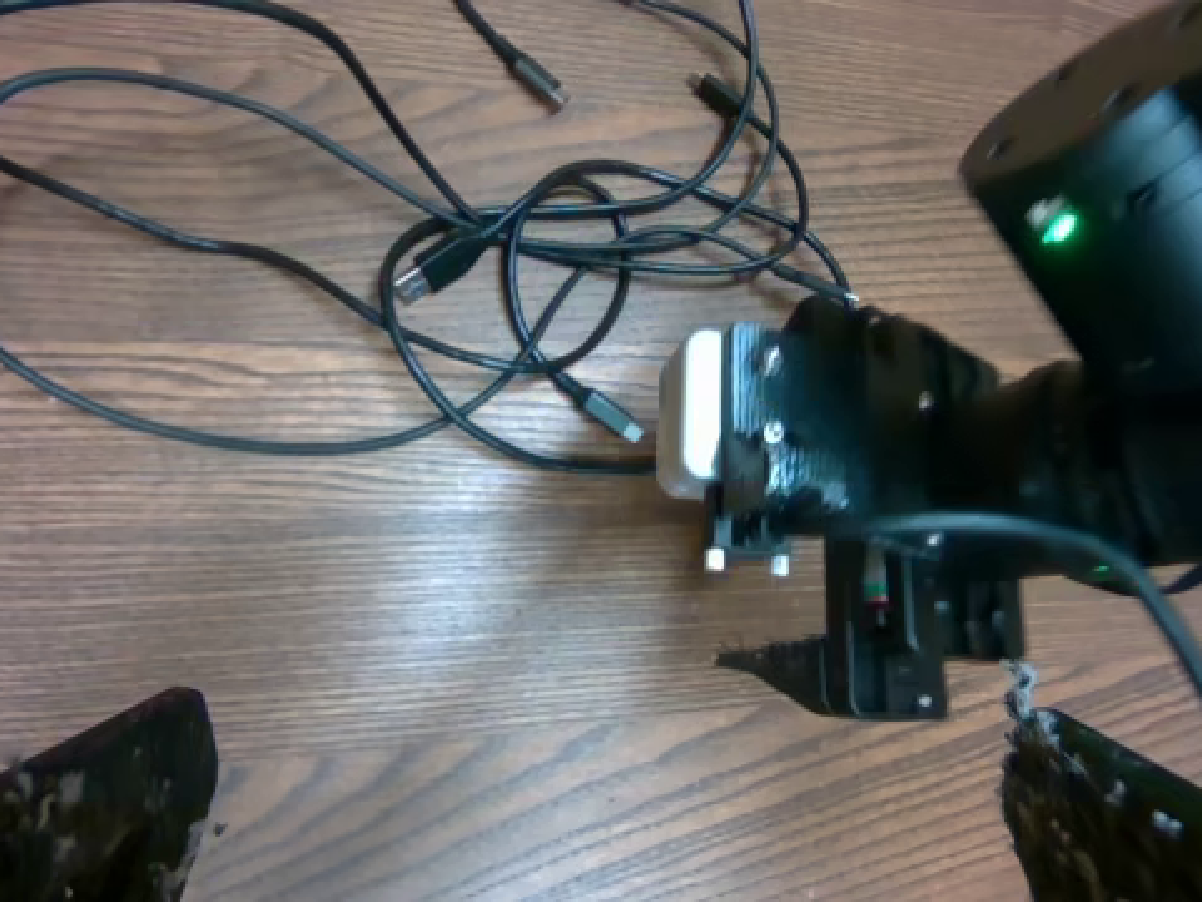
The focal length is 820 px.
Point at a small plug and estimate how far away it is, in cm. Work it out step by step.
Position in the image: (449, 259)
Opposite edges: (396, 294), (480, 238)
Apparent size = √((480 − 396)² + (294 − 238)²) = 101 px
Actual size ≈ 4.3 cm
Distance from the camera = focal length × actual size / apparent size = 820 × 4.3 / 101 = 34.9 cm
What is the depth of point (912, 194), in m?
0.430
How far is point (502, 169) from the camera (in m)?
0.367
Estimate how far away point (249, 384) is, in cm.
32.2
